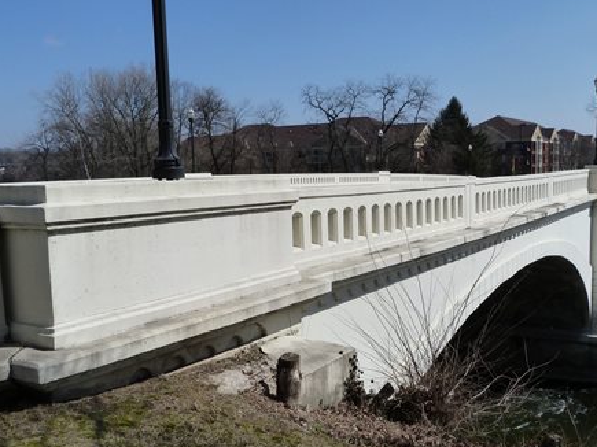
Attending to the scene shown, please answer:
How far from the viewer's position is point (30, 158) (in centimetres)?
6197

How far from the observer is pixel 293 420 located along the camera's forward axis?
4.96m

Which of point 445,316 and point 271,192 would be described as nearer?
point 271,192

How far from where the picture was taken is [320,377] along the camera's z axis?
5.70 meters

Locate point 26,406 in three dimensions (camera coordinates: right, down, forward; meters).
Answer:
(-1.61, 1.09, 4.29)

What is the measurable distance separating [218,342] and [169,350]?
0.60 metres

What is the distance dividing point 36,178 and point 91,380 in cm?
5767

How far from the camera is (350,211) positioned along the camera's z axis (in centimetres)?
792

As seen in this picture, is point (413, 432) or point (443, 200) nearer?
point (413, 432)

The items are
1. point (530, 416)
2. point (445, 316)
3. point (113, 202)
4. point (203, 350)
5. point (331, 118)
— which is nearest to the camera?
point (113, 202)

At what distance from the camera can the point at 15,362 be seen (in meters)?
4.12

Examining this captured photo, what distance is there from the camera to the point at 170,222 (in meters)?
5.06

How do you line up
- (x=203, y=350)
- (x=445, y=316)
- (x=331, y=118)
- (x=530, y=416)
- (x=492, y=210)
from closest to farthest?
1. (x=203, y=350)
2. (x=445, y=316)
3. (x=492, y=210)
4. (x=530, y=416)
5. (x=331, y=118)

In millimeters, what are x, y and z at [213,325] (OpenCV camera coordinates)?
(-604, 730, 5092)

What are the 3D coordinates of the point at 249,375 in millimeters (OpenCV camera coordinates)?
(-375, 1155, 5403)

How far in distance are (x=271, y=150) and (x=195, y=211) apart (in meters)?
62.5

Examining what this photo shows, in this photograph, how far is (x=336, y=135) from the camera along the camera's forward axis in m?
65.8

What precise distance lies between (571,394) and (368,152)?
4573 cm

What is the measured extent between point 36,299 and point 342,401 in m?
2.84

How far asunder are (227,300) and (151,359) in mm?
827

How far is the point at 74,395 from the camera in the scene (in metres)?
4.49

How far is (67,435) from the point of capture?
157 inches

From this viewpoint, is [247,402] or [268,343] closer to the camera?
[247,402]
